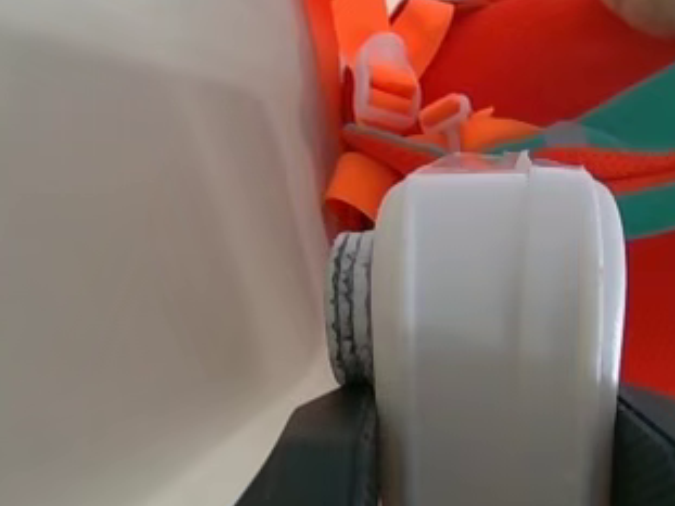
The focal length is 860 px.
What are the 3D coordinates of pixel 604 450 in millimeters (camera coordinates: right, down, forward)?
(28, 21, 86)

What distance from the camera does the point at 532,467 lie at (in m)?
0.086

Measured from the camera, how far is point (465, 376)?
87 mm

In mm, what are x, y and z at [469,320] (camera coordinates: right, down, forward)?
(14, 7, 87)

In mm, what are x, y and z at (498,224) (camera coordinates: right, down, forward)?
(17, -3, 88)

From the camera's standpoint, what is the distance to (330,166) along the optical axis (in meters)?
0.313

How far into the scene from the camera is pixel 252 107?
25.8cm

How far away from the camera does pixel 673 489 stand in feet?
0.229

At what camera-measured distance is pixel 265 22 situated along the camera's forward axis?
0.934ft

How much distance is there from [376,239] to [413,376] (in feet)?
0.052

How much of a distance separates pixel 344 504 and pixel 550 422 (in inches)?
1.03

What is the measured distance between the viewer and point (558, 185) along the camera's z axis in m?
0.088

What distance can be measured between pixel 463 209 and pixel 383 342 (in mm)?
16

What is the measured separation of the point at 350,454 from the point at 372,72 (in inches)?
10.49

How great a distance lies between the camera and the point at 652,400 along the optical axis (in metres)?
0.088

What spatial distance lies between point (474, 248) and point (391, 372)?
0.61 inches

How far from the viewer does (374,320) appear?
3.57 inches
